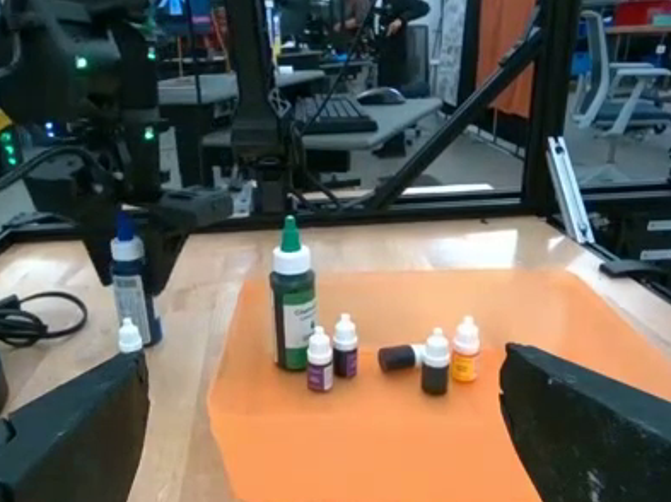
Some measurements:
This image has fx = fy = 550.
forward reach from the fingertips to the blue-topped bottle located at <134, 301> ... 12.5 in
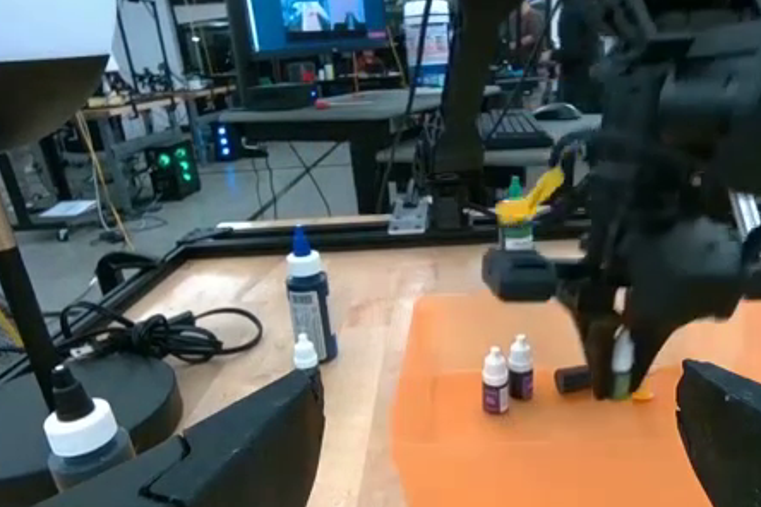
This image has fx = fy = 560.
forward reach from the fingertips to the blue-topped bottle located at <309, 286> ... 12.8 in
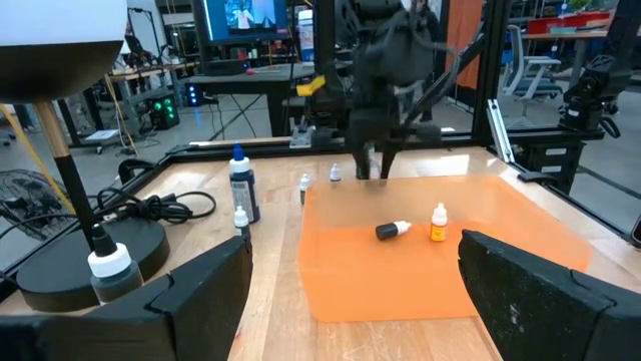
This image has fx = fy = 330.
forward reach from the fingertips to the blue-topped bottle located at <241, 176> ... 12.9 in
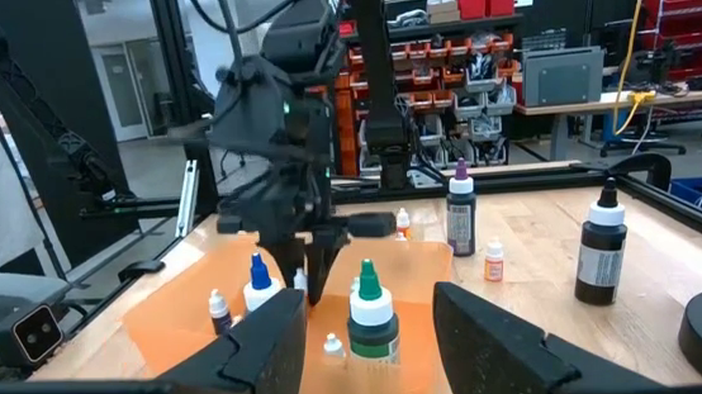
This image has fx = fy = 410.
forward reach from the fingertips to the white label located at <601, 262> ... 9.7 in
